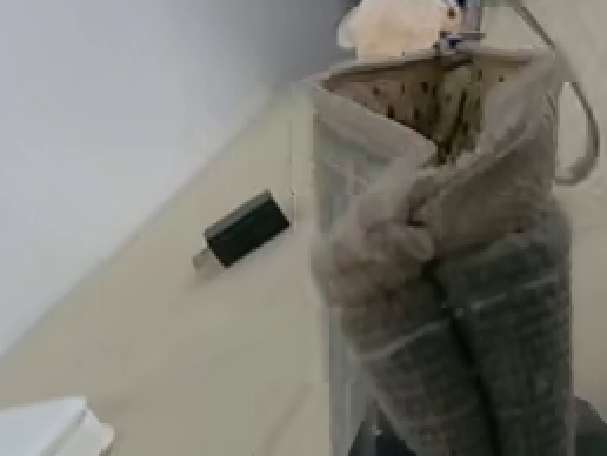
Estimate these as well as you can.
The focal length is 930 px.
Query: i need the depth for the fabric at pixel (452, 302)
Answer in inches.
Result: 2.3
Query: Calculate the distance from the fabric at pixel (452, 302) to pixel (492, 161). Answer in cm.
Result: 1.0
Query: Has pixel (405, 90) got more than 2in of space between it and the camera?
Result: Yes.
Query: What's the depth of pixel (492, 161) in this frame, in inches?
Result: 2.4
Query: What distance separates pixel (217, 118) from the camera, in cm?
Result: 83.9
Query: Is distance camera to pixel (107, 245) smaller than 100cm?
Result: Yes.
